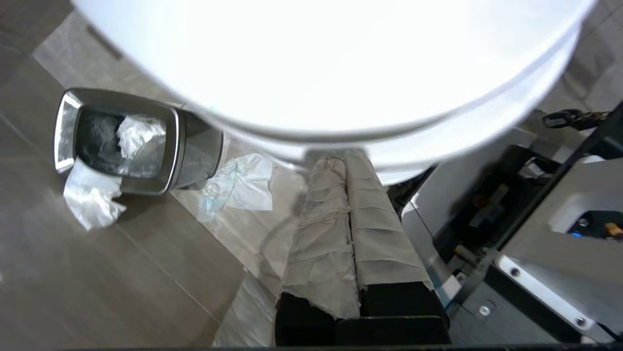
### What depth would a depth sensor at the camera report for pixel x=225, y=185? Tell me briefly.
Depth: 85.6 cm.

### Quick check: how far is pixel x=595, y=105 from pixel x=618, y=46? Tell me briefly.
Estimated: 14.7 cm.

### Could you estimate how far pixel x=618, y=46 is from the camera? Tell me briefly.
Somewhere near 75.9 cm.

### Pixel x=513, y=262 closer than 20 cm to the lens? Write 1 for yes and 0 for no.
0

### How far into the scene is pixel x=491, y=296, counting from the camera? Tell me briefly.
About 41.2 cm from the camera.

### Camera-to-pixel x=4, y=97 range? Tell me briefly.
I'd say 62.3 cm.

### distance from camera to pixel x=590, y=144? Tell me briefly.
It's 39.6 cm away.

